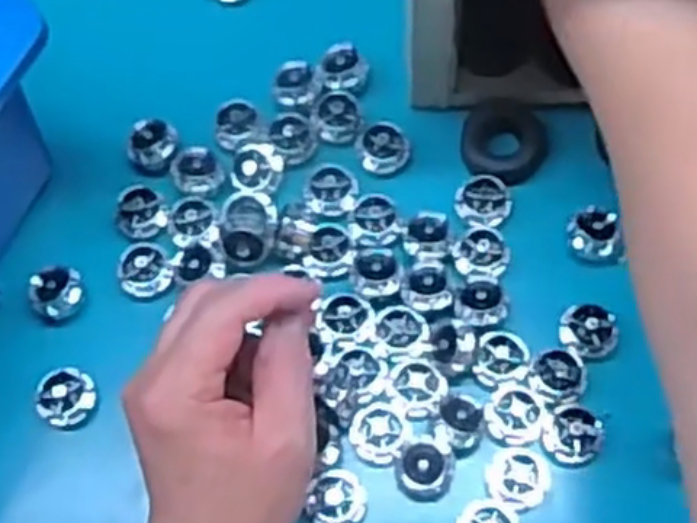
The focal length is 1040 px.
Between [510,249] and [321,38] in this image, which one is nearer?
[510,249]

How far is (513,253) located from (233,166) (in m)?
0.138

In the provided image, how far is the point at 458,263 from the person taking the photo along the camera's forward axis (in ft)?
1.564

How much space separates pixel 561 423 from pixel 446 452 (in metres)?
0.052

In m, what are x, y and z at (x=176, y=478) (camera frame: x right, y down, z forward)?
(-0.064, 0.081, 0.382)

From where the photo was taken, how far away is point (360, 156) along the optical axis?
1.643 ft

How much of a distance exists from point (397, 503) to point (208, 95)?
22.0 centimetres

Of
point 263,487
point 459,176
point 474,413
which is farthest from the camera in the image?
point 459,176

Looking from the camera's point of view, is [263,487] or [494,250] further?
[494,250]

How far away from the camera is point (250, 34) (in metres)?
0.539

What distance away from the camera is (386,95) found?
51.7 cm

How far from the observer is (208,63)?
52.8 centimetres

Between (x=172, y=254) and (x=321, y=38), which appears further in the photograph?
(x=321, y=38)

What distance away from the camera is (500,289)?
0.466 meters

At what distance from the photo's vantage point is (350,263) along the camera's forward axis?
1.565 ft

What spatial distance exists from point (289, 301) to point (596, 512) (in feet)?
0.534

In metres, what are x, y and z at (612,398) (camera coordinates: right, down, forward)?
(0.116, 0.060, 0.451)

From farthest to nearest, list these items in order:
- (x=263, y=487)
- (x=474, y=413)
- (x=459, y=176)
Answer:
1. (x=459, y=176)
2. (x=474, y=413)
3. (x=263, y=487)

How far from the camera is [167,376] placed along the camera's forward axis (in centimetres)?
37.3

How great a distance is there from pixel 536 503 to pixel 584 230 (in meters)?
0.128

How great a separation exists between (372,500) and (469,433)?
0.168 ft

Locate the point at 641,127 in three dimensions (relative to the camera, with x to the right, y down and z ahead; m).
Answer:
(0.107, -0.049, 0.383)

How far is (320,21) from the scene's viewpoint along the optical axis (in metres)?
0.545
